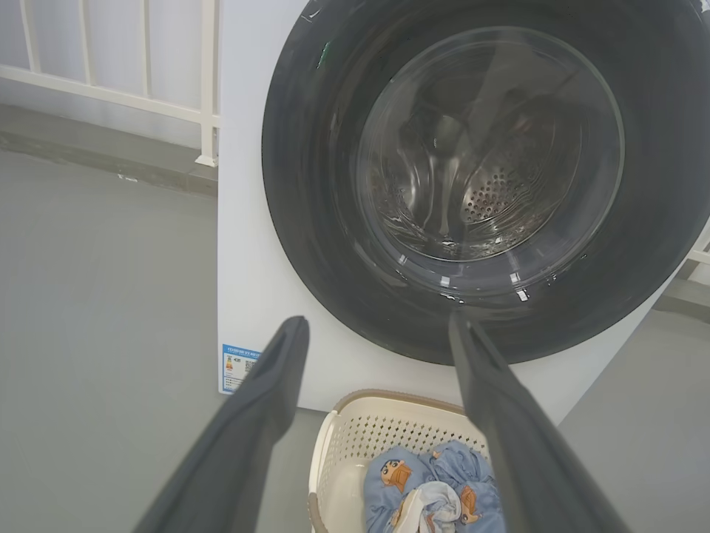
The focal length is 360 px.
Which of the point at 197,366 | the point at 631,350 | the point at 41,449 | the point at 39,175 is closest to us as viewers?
the point at 41,449

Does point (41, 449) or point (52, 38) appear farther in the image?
point (52, 38)

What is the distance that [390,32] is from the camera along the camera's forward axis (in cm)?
34.3

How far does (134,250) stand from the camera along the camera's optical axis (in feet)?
3.235

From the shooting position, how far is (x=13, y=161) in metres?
1.278

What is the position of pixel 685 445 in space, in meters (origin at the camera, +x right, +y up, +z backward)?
(0.766, -0.414, -0.739)

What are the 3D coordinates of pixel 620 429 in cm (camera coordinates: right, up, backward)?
(60.1, -37.0, -74.8)

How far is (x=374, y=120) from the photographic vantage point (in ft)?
1.321

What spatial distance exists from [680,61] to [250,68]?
0.406 m

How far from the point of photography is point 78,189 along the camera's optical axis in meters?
1.201

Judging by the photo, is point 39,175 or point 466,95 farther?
point 39,175

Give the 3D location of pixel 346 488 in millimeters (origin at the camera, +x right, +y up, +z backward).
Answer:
(-13, -344, -549)

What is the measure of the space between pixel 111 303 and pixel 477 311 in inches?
29.37

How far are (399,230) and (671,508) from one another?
2.443ft

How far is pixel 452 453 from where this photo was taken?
53.5cm

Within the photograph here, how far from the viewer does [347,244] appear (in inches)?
17.69

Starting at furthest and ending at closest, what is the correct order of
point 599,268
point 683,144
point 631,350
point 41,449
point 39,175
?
1. point 39,175
2. point 631,350
3. point 41,449
4. point 599,268
5. point 683,144

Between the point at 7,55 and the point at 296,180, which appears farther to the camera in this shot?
the point at 7,55

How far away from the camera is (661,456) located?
70.1 centimetres

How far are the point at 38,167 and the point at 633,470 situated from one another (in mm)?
1863

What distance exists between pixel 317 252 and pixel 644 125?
0.372 meters

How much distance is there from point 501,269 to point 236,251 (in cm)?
35.5

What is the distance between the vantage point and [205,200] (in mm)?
1316
